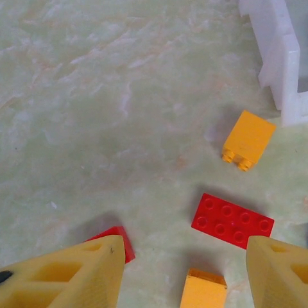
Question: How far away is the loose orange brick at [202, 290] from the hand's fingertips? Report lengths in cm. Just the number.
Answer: 12.1

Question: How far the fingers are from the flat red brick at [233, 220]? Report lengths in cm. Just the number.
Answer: 12.6

